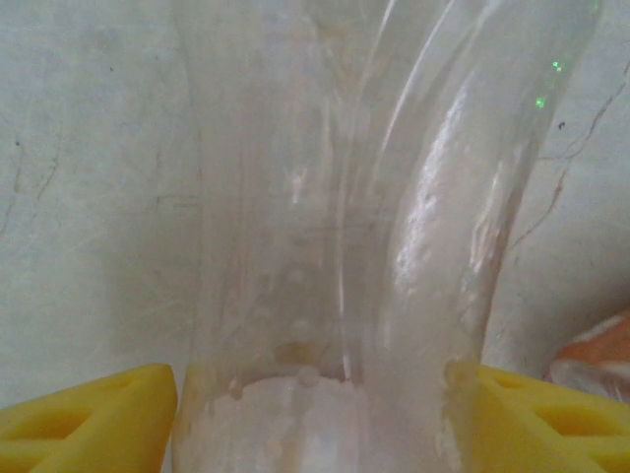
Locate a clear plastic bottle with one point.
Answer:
(364, 227)

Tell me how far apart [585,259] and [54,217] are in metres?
0.15

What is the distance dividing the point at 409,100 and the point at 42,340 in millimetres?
112

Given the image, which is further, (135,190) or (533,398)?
(135,190)

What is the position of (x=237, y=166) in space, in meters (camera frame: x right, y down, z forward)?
(-0.018, -0.018, 0.095)

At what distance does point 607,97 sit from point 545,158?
0.02 m

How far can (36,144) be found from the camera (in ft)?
0.28

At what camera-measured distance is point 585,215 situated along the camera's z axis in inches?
4.58

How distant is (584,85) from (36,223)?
0.475 feet

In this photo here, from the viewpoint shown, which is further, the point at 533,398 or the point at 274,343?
the point at 274,343

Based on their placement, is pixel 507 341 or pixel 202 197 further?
pixel 507 341

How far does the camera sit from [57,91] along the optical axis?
8.3 cm

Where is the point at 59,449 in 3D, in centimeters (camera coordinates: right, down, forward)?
(-3.7, 3.1, 5.6)

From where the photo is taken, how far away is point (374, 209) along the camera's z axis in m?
0.10

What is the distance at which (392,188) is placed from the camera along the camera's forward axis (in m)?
0.10

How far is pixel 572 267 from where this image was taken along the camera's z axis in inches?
4.76

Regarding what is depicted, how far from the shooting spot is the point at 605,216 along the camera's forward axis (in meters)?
0.12

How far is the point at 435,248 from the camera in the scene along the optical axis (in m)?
0.11
